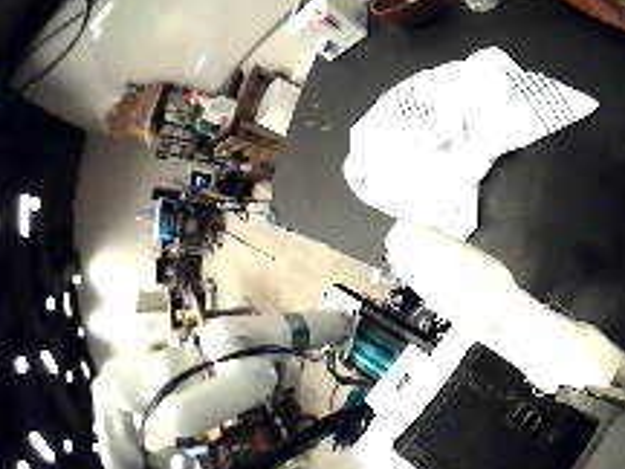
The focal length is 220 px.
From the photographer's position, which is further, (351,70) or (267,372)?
(351,70)

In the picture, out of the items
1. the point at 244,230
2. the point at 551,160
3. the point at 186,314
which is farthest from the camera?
the point at 244,230

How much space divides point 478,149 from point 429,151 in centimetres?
6.9

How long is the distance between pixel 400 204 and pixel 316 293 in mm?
1533

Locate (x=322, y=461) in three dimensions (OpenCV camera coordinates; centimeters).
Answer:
(-4.6, 218.1, 145.3)

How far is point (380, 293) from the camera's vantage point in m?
1.27

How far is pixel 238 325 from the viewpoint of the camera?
0.37 metres

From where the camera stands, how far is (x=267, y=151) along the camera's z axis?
5.138ft

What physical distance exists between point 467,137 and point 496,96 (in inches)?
3.40

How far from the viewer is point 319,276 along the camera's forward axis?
176.3 cm

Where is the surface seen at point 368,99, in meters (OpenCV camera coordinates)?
(0.116, -0.320, 0.465)

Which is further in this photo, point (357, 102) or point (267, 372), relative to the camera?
point (357, 102)

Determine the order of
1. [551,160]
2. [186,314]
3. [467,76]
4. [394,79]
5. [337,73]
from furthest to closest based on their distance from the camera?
[186,314], [337,73], [394,79], [467,76], [551,160]

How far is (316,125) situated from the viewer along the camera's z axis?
61.6 centimetres

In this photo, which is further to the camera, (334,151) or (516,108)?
(334,151)

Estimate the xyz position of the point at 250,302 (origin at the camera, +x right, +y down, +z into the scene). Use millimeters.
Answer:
(-850, 874, 2842)

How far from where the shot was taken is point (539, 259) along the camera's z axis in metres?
0.18

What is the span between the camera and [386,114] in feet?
1.07

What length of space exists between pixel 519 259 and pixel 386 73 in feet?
1.58

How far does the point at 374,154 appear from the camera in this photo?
0.36 metres

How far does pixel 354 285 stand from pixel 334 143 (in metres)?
1.11

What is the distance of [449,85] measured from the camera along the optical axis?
0.816 ft

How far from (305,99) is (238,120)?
752 millimetres
